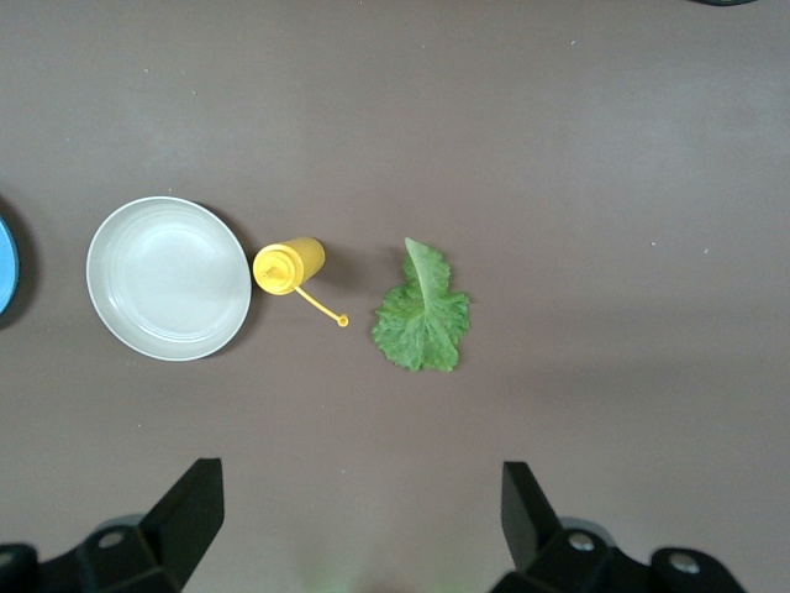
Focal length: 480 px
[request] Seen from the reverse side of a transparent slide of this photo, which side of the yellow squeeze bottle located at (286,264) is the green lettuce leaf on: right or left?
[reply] left
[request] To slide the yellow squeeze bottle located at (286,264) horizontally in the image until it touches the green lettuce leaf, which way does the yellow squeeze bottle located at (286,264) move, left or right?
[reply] right
